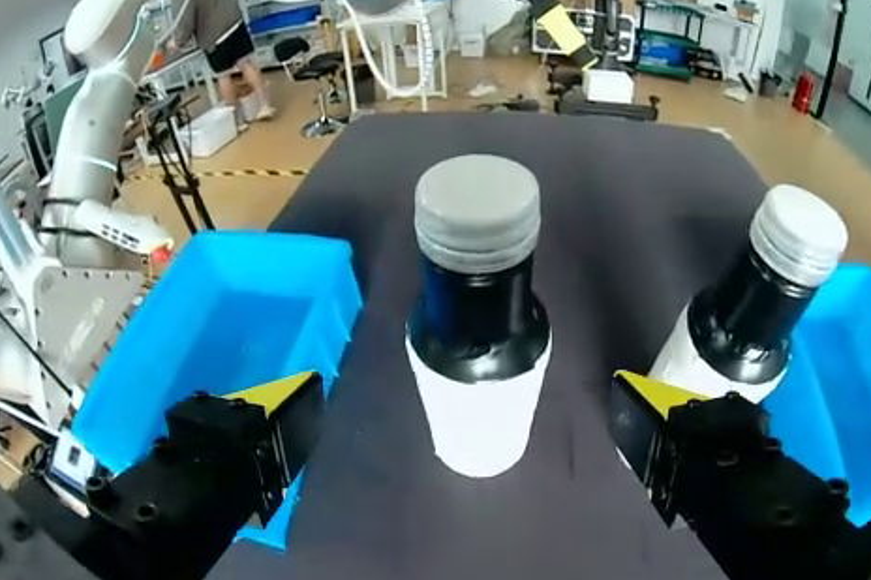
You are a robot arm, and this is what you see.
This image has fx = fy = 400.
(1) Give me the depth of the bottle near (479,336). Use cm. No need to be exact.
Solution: 14
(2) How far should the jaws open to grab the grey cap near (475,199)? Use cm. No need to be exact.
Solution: 4
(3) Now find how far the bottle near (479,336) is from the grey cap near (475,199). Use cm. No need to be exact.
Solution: 5
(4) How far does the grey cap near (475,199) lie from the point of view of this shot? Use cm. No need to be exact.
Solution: 11
